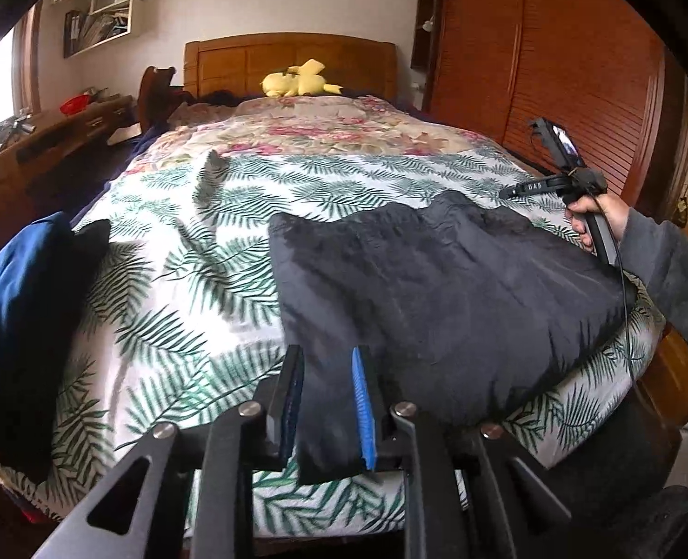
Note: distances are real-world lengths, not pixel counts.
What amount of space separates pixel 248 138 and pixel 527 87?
1.19 m

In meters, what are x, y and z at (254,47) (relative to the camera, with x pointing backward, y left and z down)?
(-1.334, 0.559, -1.513)

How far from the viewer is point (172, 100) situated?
1.14m

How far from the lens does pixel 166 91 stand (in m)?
1.06

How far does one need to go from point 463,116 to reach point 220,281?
1.58 metres

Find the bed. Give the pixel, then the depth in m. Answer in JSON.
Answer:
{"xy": [184, 260], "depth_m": 0.307}

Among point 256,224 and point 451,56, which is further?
point 451,56

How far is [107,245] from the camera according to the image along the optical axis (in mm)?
311

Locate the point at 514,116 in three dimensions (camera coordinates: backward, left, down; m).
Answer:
(-0.972, -0.784, -0.739)

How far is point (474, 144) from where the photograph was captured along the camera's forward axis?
0.88 meters

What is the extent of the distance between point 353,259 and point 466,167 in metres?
0.67

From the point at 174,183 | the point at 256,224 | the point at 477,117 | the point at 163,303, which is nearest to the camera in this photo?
the point at 163,303

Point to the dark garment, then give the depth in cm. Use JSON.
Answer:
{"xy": [426, 288], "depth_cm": 26.6}

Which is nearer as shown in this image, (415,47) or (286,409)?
(286,409)

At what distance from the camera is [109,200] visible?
1.546ft

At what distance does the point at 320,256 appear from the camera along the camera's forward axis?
0.28 meters

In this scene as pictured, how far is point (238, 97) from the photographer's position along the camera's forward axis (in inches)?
53.59

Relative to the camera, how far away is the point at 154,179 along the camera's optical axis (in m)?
0.56

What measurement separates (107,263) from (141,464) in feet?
1.22
